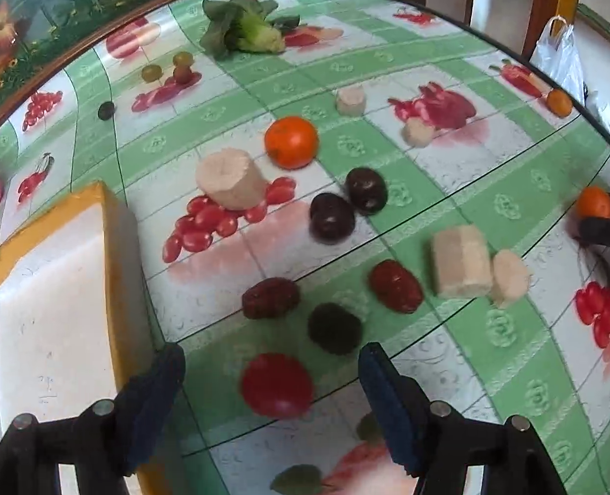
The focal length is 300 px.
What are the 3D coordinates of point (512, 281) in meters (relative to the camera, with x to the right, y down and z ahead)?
(0.112, 0.016, 0.133)

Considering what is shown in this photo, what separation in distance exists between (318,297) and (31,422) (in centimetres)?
13.9

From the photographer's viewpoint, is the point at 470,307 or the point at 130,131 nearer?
the point at 470,307

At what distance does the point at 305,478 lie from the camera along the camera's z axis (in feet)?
0.36

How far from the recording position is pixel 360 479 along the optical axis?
109 mm

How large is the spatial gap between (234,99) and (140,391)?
0.830 ft

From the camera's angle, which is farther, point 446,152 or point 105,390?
point 446,152

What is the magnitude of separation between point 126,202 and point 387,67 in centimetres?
27.4

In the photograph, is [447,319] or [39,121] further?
[39,121]

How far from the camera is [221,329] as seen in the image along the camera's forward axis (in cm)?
15.1

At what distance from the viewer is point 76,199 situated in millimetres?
154

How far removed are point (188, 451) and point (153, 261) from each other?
11.7 cm

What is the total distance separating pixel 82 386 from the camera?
5.33 inches

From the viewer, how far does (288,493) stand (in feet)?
0.35

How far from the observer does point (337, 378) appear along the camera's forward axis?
0.441ft

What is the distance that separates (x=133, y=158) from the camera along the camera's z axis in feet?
0.75

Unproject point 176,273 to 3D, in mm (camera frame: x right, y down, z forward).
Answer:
(-76, 15, 169)

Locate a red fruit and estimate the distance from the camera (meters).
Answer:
[276, 384], 0.112 meters
